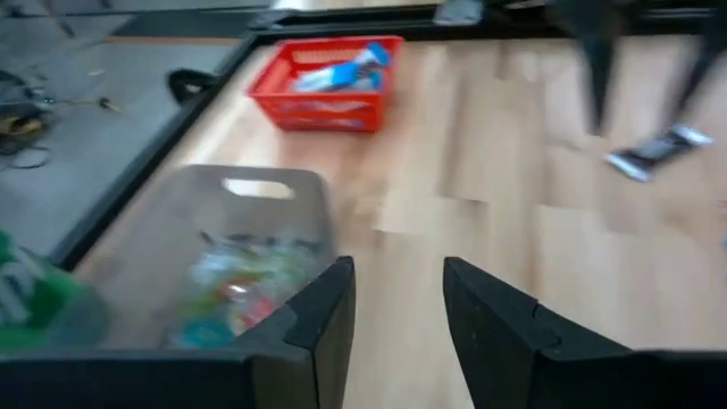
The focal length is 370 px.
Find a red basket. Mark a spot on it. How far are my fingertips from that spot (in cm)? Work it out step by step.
Where the fingertips would meet: pixel (400, 272), depth ≈ 11.0 cm
Red basket: pixel (301, 111), depth ≈ 39.7 cm
Forward = object depth - fingertip depth = 39.7 - 11.0 = 28.7 cm
Right of the fingertips ≈ -8.0 cm
Down from the fingertips ≈ -12.3 cm
Total distance = sqrt(forward^2 + right^2 + down^2) = sqrt(28.7^2 + (-8.0)^2 + (-12.3)^2) = 32.2 cm
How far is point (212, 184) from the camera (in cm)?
29.4
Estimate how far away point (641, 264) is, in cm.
26.2
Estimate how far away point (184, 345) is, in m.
0.26
